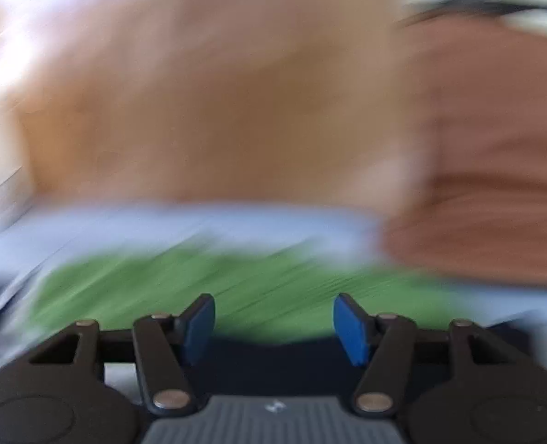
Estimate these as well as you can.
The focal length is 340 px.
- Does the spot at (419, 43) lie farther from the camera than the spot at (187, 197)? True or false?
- false
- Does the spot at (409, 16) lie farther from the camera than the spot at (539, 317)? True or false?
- true
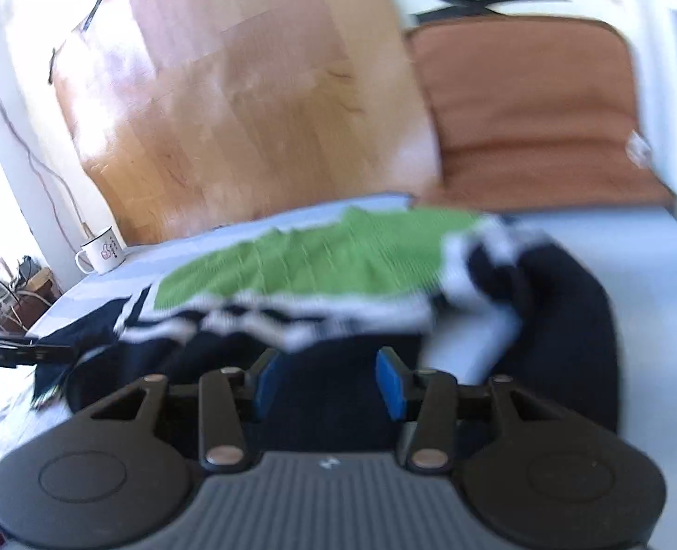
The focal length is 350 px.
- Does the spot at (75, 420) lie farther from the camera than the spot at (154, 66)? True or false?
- false
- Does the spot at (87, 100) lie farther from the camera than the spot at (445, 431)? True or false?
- true
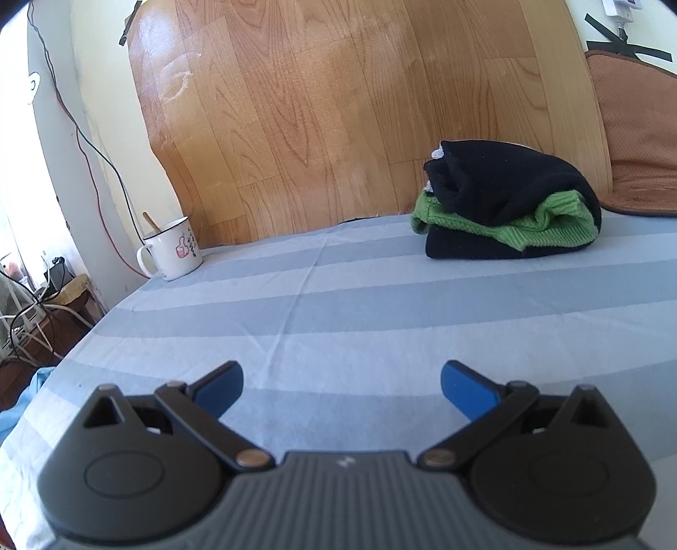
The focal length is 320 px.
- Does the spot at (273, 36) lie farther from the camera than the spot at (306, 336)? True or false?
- true
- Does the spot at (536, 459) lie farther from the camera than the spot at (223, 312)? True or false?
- false
